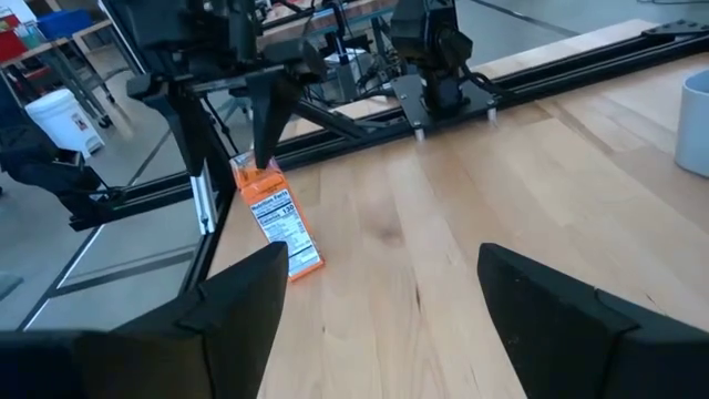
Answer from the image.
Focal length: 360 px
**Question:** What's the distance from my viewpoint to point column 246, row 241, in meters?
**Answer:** 0.46 m

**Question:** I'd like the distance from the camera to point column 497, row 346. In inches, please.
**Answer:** 11 in

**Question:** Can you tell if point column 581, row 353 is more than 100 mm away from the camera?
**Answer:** no

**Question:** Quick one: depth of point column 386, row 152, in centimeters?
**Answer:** 53 cm

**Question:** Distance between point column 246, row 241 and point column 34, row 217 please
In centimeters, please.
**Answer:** 345 cm

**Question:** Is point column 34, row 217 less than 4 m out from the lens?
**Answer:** yes

